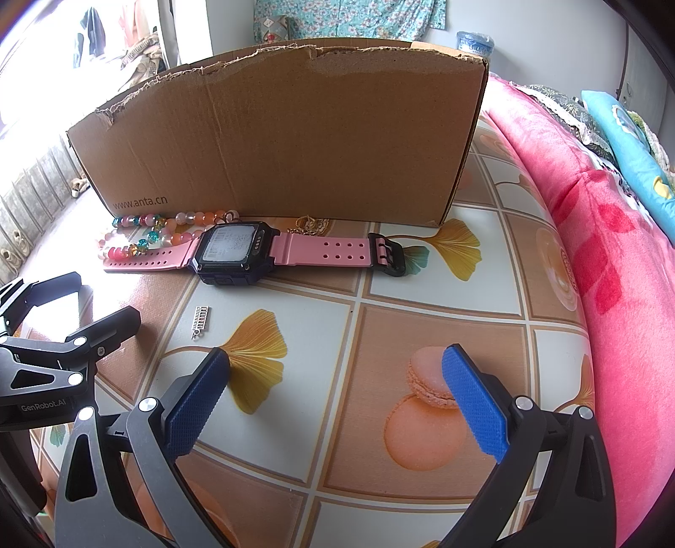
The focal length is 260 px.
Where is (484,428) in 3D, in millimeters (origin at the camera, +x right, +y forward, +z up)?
(49, 63, -50)

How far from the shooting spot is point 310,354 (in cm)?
11.6

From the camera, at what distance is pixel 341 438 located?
0.093 metres

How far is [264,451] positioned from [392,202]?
14.7 cm

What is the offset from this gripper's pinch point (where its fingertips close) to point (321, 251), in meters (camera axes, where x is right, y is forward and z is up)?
(-0.008, 0.010, 0.051)

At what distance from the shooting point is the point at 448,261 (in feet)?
0.474

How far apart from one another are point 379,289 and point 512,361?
0.083 meters

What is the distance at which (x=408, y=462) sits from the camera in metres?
0.084

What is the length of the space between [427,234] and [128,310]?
192mm

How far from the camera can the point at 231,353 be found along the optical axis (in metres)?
0.117

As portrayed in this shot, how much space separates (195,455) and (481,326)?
0.156 m

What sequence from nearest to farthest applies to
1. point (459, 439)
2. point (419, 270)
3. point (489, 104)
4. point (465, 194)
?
point (459, 439)
point (419, 270)
point (465, 194)
point (489, 104)

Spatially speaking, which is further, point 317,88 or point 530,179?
point 530,179

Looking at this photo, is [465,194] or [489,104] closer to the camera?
[465,194]

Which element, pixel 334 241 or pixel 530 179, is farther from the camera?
pixel 530 179

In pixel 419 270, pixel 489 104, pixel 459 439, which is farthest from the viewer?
pixel 489 104

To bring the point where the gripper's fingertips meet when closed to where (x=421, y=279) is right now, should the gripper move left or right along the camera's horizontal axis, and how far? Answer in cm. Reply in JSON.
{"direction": "right", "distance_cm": 4.7}

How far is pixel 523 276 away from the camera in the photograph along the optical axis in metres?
0.134

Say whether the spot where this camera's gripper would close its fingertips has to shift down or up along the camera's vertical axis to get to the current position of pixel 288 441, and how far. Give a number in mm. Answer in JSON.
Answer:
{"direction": "down", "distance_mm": 33}

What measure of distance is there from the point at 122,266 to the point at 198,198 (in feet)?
0.277

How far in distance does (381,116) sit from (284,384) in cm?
13.1

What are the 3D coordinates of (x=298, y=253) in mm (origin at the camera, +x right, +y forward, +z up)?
(-20, 139, 14)

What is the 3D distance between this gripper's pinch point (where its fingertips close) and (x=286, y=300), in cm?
3.6

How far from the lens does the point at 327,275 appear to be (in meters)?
0.142

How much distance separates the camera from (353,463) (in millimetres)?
86

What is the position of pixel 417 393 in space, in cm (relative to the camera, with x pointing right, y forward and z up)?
(3.7, 10.2, -5.1)

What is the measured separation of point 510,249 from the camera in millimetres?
148
